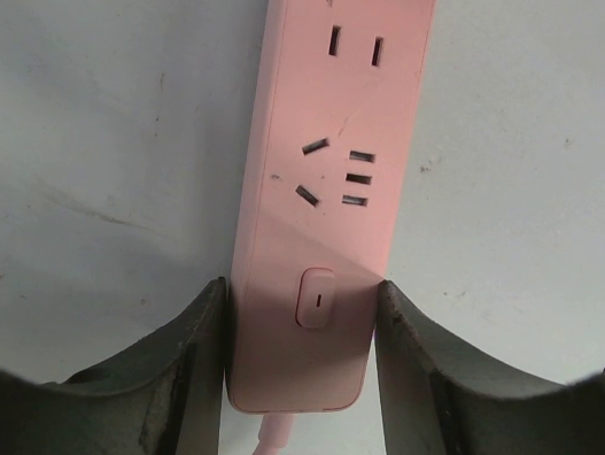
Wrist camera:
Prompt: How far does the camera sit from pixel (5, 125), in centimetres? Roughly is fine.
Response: 13 cm

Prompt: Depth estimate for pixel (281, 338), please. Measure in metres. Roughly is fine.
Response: 0.13 m

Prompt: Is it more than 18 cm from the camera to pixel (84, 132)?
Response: no

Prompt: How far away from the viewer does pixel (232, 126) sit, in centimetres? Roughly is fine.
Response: 15 cm

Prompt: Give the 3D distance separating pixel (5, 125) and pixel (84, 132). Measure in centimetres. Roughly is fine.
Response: 2 cm

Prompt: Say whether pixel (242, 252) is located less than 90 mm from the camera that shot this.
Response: no

